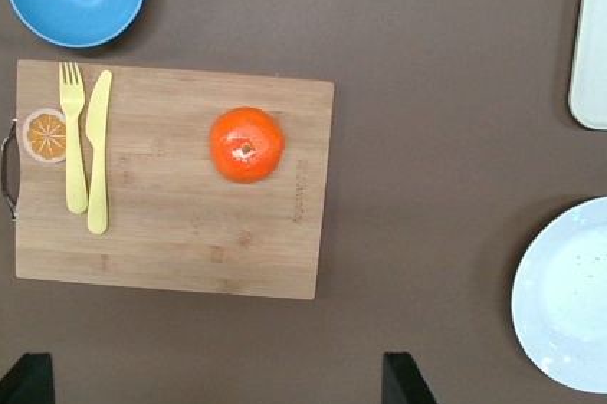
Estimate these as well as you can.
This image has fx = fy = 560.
Query: Which side of the frame should the arm head for if it wants to avoid the wooden cutting board @ (190, 230): right or left?
Result: right
Query: If the wooden cutting board @ (190, 230) slid sideways at a constant speed, which way, left or right, would get it out of the photo later?
Result: right
